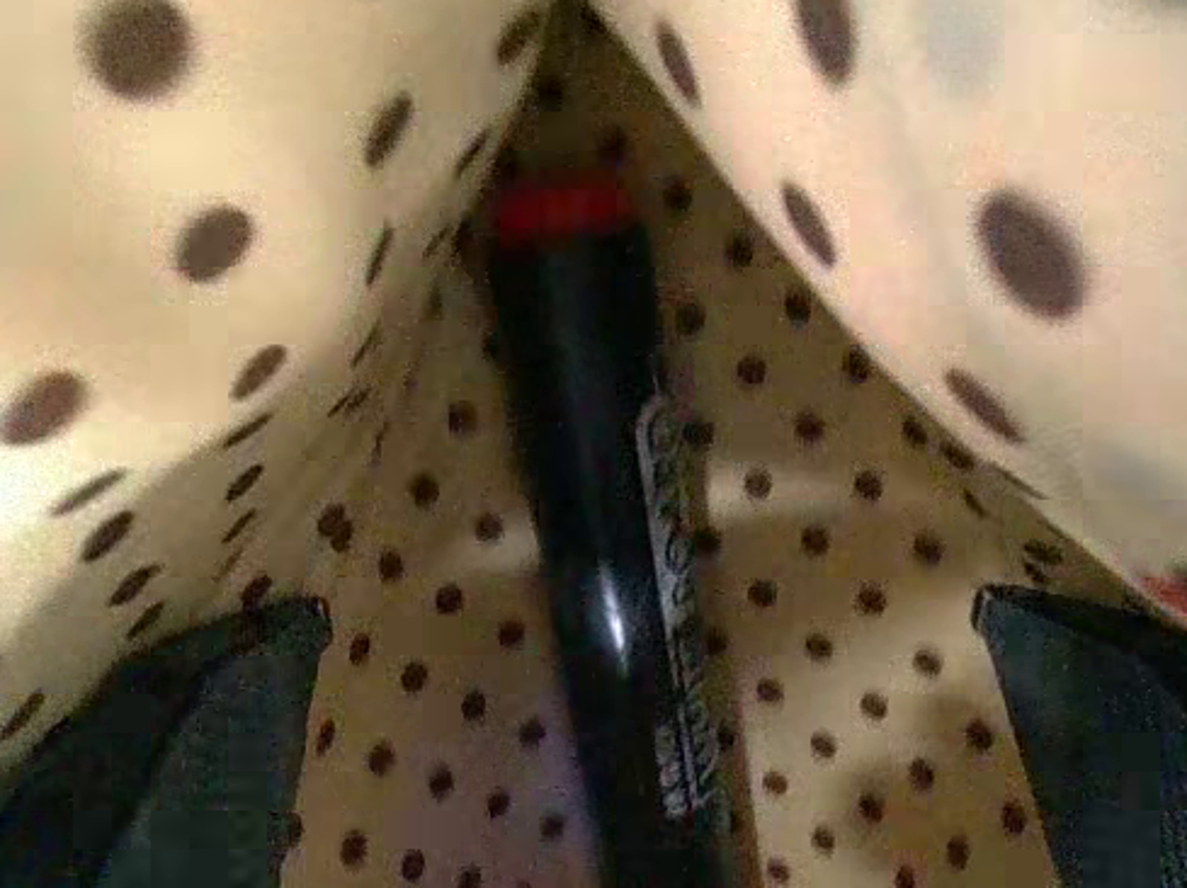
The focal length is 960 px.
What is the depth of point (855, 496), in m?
0.129
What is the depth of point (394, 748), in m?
0.130
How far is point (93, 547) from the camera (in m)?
0.069
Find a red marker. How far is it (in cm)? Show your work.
Pixel: (617, 615)
Edge pixels: (558, 661), (700, 639)
Apparent size = sqrt((700 - 558)**2 + (661 - 639)**2) = 144 px
Actual size ~ 1.8 cm
Distance = focal length * actual size / apparent size = 960 * 1.8 / 144 = 12.0 cm
